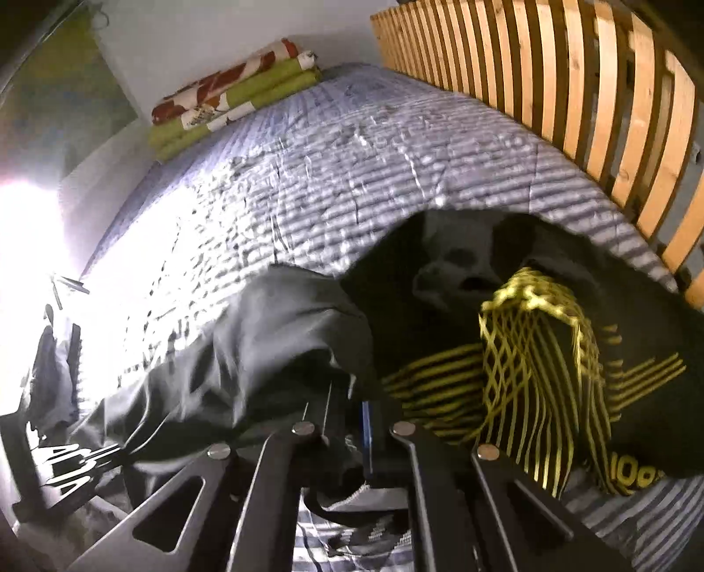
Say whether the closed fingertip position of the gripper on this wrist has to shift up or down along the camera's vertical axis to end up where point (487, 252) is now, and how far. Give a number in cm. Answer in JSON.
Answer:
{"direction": "up", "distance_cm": 7.1}

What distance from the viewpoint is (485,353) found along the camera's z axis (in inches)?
5.25

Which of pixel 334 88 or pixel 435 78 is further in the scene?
pixel 334 88

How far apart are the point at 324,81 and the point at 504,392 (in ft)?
4.101

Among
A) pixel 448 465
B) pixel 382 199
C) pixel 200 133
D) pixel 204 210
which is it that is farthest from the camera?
pixel 200 133

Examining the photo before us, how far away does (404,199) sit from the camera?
282 mm

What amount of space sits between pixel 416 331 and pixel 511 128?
0.398 meters

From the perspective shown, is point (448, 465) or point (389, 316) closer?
point (448, 465)

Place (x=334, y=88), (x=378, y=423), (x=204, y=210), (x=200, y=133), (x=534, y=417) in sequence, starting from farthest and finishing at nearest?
1. (x=200, y=133)
2. (x=334, y=88)
3. (x=204, y=210)
4. (x=534, y=417)
5. (x=378, y=423)

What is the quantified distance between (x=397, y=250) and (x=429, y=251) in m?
0.025

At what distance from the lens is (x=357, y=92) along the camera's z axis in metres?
0.611

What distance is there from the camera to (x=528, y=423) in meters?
0.115

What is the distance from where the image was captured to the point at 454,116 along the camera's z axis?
374 millimetres

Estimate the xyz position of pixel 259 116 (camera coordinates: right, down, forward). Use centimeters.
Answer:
(-33.5, -66.1, 76.9)

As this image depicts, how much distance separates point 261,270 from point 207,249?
13.3cm

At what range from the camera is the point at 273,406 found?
151mm

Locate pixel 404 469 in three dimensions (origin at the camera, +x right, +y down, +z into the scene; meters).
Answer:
(0.014, 0.047, 0.065)

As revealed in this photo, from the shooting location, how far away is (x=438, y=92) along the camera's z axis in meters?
0.465

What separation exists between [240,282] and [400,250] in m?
0.185

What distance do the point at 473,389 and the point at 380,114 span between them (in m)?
0.519

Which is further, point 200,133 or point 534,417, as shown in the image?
point 200,133

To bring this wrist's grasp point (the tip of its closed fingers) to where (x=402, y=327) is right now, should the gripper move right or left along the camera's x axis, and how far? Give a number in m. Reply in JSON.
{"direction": "right", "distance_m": 0.030}

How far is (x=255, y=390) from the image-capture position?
0.149 m

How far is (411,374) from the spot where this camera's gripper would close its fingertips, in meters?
0.039

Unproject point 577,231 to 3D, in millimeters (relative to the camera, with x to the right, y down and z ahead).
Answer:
(226, -71, 199)

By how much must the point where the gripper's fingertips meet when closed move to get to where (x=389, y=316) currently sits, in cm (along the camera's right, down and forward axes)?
(2.2, -2.7, 4.5)

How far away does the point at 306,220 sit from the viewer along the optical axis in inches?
12.15
